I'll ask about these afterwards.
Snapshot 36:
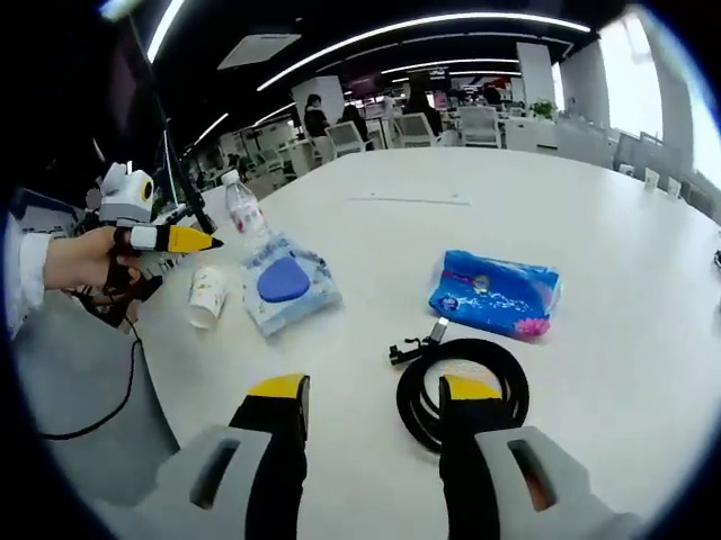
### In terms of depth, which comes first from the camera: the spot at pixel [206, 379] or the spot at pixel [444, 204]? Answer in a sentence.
Comparing how far the spot at pixel [206, 379] and the spot at pixel [444, 204] are from the camera, the nearer is the spot at pixel [206, 379].

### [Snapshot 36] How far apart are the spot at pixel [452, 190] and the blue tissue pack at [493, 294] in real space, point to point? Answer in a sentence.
The distance of the spot at pixel [452, 190] from the blue tissue pack at [493, 294] is about 32.8 cm.

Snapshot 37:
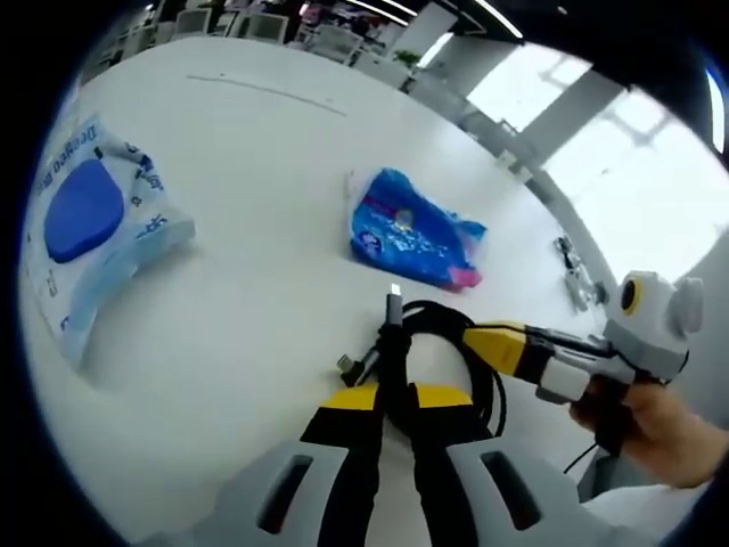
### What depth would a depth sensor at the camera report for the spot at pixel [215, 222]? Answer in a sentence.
The distance between the camera and the spot at pixel [215, 222] comes out to 11.8 cm.

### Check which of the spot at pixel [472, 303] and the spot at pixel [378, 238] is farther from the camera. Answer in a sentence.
Comparing the spot at pixel [472, 303] with the spot at pixel [378, 238], the object at greater depth is the spot at pixel [472, 303].

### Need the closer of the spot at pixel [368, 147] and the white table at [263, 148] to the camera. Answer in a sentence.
Looking at the spot at pixel [368, 147] and the white table at [263, 148], what sits nearer the lens is the white table at [263, 148].

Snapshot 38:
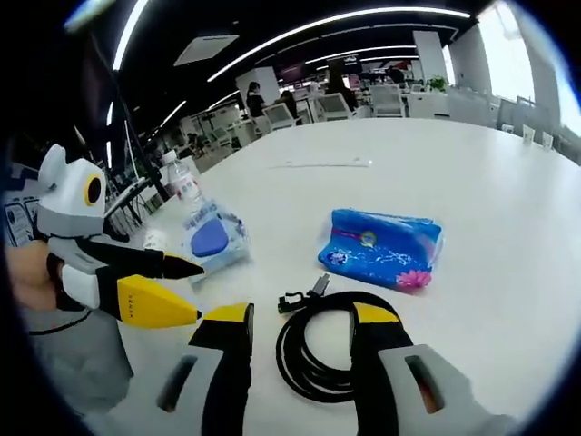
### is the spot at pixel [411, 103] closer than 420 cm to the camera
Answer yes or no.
Yes.

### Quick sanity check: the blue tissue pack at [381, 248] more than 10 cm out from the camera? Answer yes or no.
Yes.

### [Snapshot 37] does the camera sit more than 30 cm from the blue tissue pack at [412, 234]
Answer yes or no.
No.

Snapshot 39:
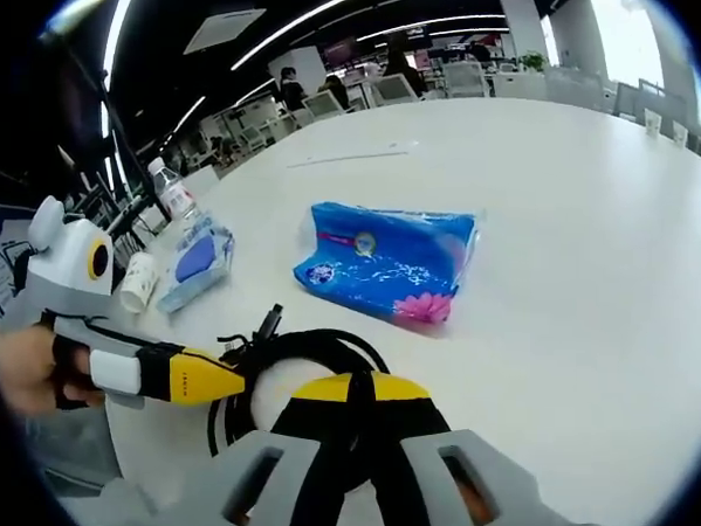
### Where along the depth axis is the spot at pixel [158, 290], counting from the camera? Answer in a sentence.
In camera coordinates, the spot at pixel [158, 290] has a depth of 31.2 cm.

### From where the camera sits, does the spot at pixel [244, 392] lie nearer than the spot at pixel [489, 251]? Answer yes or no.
Yes.

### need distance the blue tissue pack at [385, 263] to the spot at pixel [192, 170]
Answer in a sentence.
The spot at pixel [192, 170] lies at a distance from the blue tissue pack at [385, 263] of about 609.7 cm.

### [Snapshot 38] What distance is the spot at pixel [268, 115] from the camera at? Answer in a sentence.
The distance from the camera to the spot at pixel [268, 115] is 271.6 cm.

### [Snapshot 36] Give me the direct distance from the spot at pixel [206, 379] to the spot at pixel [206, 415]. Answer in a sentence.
The direct distance between the spot at pixel [206, 379] and the spot at pixel [206, 415] works out to 5.2 cm.

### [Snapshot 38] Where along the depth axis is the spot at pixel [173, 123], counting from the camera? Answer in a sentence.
Along the camera's viewing axis, the spot at pixel [173, 123] is 431.7 cm out.

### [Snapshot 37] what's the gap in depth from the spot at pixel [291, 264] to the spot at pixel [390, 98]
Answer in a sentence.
Measured from the camera, the spot at pixel [390, 98] sits behind the spot at pixel [291, 264] by 39.4 cm.

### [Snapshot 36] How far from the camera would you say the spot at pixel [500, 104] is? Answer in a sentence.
The estimated depth of the spot at pixel [500, 104] from the camera is 352.9 cm.

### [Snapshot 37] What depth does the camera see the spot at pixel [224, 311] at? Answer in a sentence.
The distance between the camera and the spot at pixel [224, 311] comes out to 10.0 cm.

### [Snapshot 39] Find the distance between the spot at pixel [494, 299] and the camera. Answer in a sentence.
Measured from the camera, the spot at pixel [494, 299] is 13.1 cm away.

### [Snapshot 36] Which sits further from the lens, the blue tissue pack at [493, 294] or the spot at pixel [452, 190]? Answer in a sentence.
Ranking the spot at pixel [452, 190] and the blue tissue pack at [493, 294] by depth, the farther comes out as the spot at pixel [452, 190].

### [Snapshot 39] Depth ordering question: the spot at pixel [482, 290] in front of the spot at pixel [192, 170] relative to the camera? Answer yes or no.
Yes.

